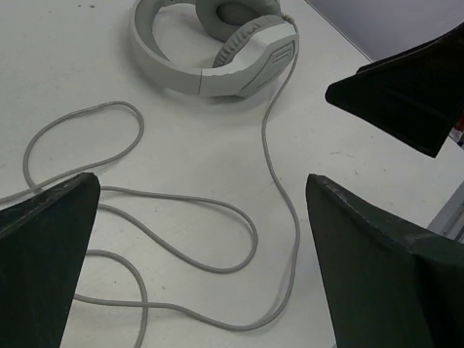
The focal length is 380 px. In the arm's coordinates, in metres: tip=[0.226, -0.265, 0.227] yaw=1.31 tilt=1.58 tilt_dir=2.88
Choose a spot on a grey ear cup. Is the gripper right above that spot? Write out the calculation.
Grey ear cup: pixel (237, 41)
Going straight down, the gripper lands at: (114, 321)
Gap right in the image ≈ 0.074 m
Gap up in the image ≈ 0.281 m
Image right, in the arm's axes = (cos(yaw), sin(yaw)) = (cos(1.31), sin(1.31)) = (0.258, 0.966)
Image up, in the arm's axes = (-sin(yaw), cos(yaw)) = (-0.966, 0.258)
Move = gap right * image right + gap up * image up = 0.074 * (0.258, 0.966) + 0.281 * (-0.966, 0.258) = (-0.252, 0.144) m
New position = tip + move = (0.226, -0.265) + (-0.252, 0.144) = (-0.026, -0.121) m
Length of the move = sqrt((-0.252)^2 + 0.144^2) = 0.290 m
Lined up (within 0.02 m)? 0.290 >= 0.02, so no
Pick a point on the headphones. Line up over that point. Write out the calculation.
Headphones: pixel (237, 7)
Going straight down, the gripper lands at: (114, 321)
Gap right in the image ≈ 0.083 m
Gap up in the image ≈ 0.376 m
Image right, in the arm's axes = (cos(yaw), sin(yaw)) = (cos(1.31), sin(1.31)) = (0.258, 0.966)
Image up, in the arm's axes = (-sin(yaw), cos(yaw)) = (-0.966, 0.258)
Move = gap right * image right + gap up * image up = 0.083 * (0.258, 0.966) + 0.376 * (-0.966, 0.258) = (-0.342, 0.177) m
New position = tip + move = (0.226, -0.265) + (-0.342, 0.177) = (-0.116, -0.088) m
Length of the move = sqrt((-0.342)^2 + 0.177^2) = 0.385 m
Lined up already (within 0.02 m)? 0.385 >= 0.02, so no
